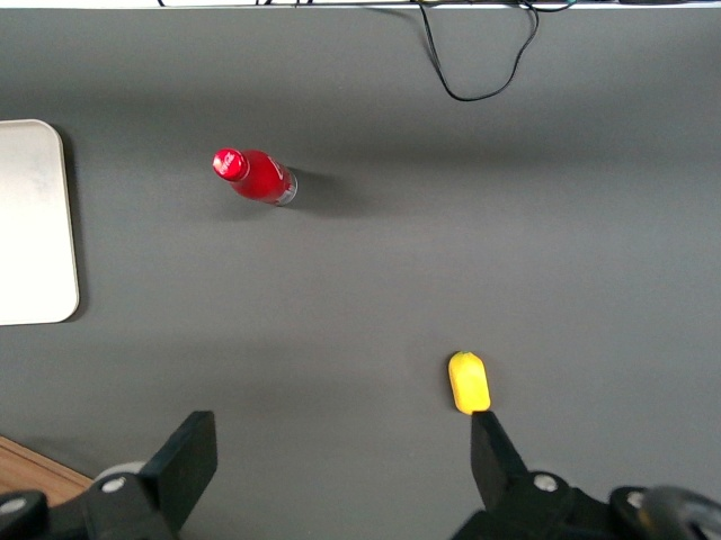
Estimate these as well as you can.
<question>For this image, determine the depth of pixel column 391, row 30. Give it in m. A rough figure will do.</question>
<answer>0.58</answer>
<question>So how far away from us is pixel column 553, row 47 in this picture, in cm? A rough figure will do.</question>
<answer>58</answer>
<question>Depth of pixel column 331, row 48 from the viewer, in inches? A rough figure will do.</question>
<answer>23</answer>
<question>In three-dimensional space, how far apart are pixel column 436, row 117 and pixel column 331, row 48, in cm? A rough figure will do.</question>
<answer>16</answer>
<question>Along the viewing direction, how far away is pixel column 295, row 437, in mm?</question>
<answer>638</answer>
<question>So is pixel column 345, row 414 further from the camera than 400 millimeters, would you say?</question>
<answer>yes</answer>
